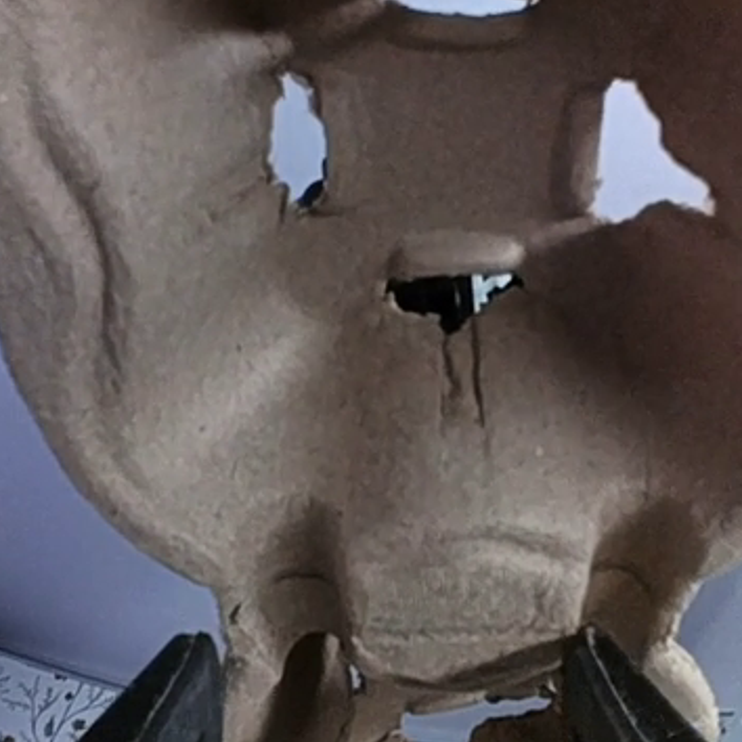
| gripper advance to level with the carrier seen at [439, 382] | 2 cm |
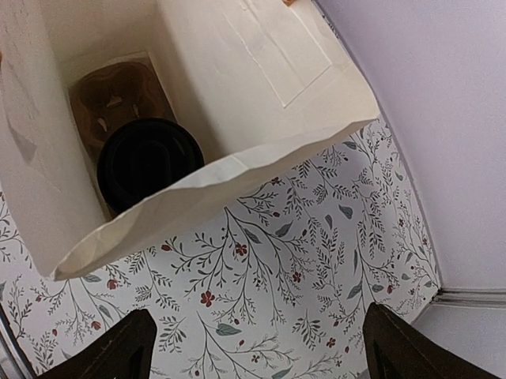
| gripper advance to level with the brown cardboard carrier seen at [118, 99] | 25 cm |
